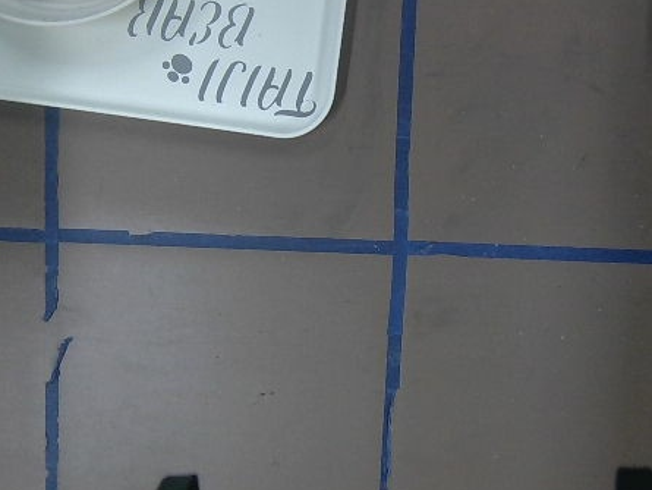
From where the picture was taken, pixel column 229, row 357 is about 49 centimetres away.
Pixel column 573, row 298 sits 47 centimetres from the camera.
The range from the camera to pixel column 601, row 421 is 48 centimetres.
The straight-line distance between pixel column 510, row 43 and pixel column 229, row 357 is 29 centimetres.
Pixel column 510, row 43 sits 46 centimetres from the camera.
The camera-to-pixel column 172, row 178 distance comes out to 48 centimetres.
